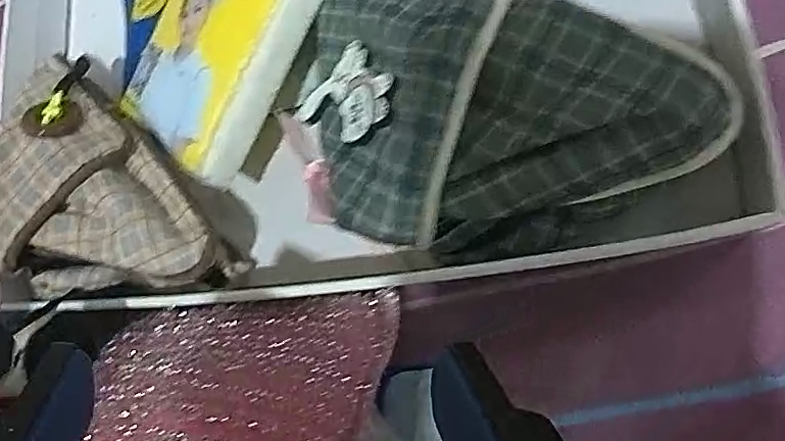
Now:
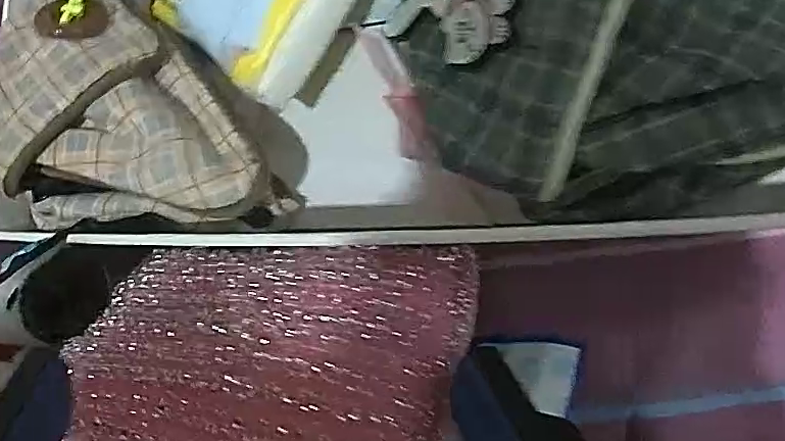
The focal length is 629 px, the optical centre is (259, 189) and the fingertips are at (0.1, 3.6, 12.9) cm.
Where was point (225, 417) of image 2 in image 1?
out of view
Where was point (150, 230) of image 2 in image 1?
[126, 295]
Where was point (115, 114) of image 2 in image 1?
[91, 200]
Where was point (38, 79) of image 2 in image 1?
[27, 173]
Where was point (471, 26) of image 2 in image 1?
[360, 107]
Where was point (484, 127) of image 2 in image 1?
[368, 194]
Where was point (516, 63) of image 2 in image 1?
[392, 138]
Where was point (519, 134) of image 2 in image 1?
[393, 198]
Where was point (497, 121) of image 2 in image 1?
[378, 189]
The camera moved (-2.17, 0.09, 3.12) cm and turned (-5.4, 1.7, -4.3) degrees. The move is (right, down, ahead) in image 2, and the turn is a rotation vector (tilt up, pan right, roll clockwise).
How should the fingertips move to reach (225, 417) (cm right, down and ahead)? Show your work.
Same point in image 1: out of view, so can't triangulate
Depth by eye ≈ 12.4 cm
Right of the camera ≈ -0.7 cm
Down from the camera ≈ 4.7 cm
Offset = (right, down, depth) - fingertips = (-0.7, 4.7, 12.4) - (0.1, 3.6, 12.9) = (-0.8, 1.1, -0.5) cm
Between the fingers? yes
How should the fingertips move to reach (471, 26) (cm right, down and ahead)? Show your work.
Same point in image 1: (360, 107)
Lens distortion: too large to triangulate
Depth by eye ≈ 12.5 cm
Right of the camera ≈ 4.5 cm
Down from the camera ≈ -3.5 cm
Offset = (right, down, depth) - fingertips = (4.5, -3.5, 12.5) - (0.1, 3.6, 12.9) = (4.4, -7.1, -0.4) cm
Between the fingers? no
